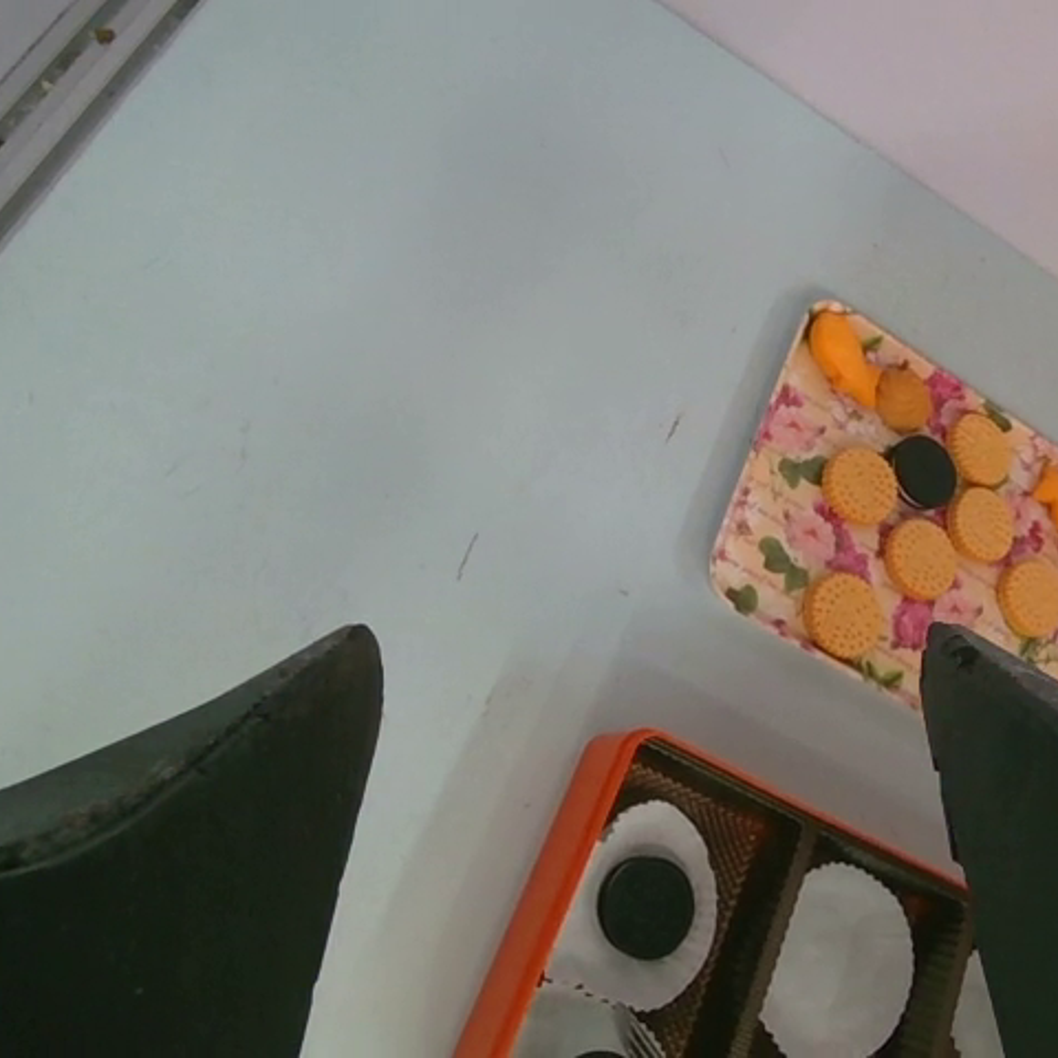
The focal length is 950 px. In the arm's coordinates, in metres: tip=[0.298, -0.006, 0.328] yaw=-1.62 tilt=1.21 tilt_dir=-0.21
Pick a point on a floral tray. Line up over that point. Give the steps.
Floral tray: at (779, 474)
Spot straight below the gripper: (377, 759)
Offset right in the picture ≈ 0.211 m
Offset up in the picture ≈ 0.165 m
Picture right, in the arm's axes = (cos(yaw), sin(yaw)) = (cos(-1.62), sin(-1.62)) = (-0.049, -0.999)
Picture up, in the arm's axes = (-sin(yaw), cos(yaw)) = (0.999, -0.049)
Move = offset right × picture right + offset up × picture up = 0.211 × (-0.049, -0.999) + 0.165 × (0.999, -0.049) = (0.154, -0.219) m
Goal = tip + move = (0.298, -0.006) + (0.154, -0.219) = (0.452, -0.225) m
Length of the move = √(0.154² + (-0.219)²) = 0.268 m
Lined up before moving (within 0.02 m)? 0.268 ≥ 0.02, so no
